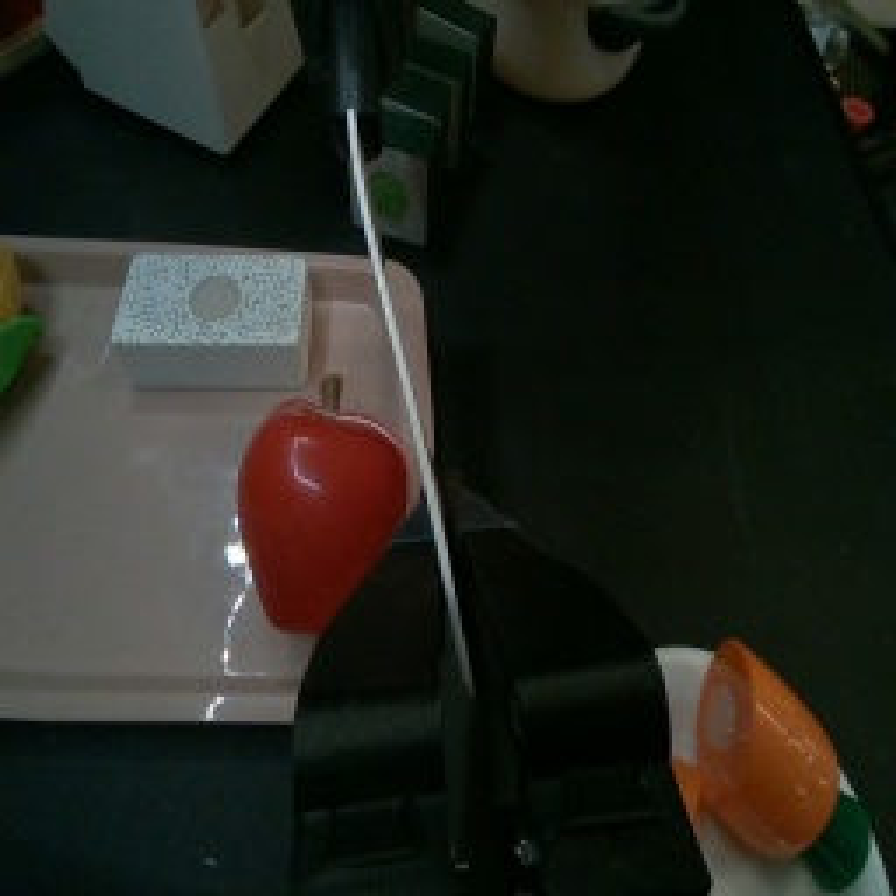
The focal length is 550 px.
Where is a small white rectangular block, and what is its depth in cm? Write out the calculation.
Position in the image: (183, 323)
Edges: (117, 318), (309, 323)
Apparent span = sqrt((309 - 117)**2 + (323 - 318)**2) = 192 px
True span ~ 7.6 cm
Distance = focal length * true span / apparent span = 550 * 7.6 / 192 = 21.8 cm
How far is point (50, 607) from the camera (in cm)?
19.6
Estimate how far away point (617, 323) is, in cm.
26.3
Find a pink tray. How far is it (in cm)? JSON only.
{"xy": [127, 586], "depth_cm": 20.1}
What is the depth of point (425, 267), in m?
0.27
